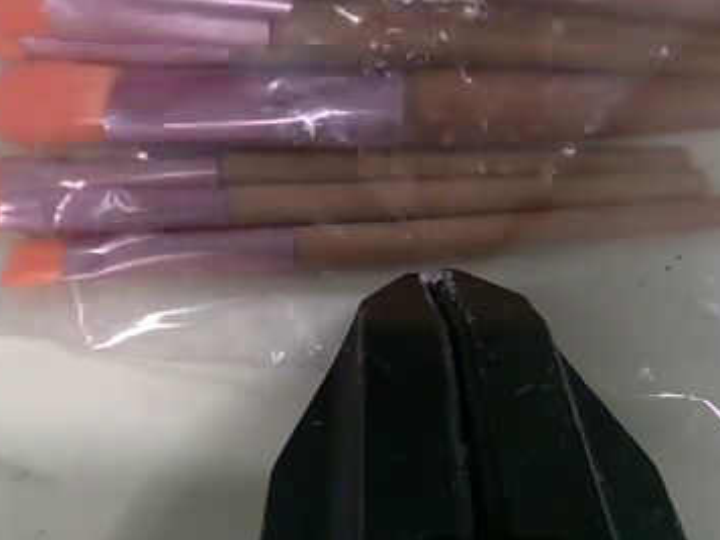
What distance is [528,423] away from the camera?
6.6cm

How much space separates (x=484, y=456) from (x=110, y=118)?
0.207 ft

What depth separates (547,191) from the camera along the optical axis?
10.1 cm

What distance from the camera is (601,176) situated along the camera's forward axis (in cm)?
10.2

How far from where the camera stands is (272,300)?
0.10 meters

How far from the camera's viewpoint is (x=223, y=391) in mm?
95

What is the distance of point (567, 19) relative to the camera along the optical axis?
0.10 metres

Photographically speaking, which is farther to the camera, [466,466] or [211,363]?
[211,363]

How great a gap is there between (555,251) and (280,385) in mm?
38

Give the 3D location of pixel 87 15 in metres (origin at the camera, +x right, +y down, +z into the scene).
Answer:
(-0.034, -0.032, 0.099)

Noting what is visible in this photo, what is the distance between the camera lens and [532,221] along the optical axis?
0.10m

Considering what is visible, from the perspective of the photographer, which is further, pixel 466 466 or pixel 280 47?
pixel 280 47

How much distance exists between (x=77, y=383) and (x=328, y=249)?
0.111 ft

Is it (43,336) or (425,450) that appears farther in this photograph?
(43,336)

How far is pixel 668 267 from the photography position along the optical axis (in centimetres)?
9.9

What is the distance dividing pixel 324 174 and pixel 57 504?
5.0 centimetres

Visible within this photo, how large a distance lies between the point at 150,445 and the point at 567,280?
0.177ft

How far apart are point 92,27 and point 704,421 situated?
0.09 meters

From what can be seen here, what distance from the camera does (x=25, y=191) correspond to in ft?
0.32

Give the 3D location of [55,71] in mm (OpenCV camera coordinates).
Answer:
(-39, -25, 100)

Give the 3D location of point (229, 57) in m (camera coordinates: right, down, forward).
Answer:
(-0.017, -0.027, 0.100)
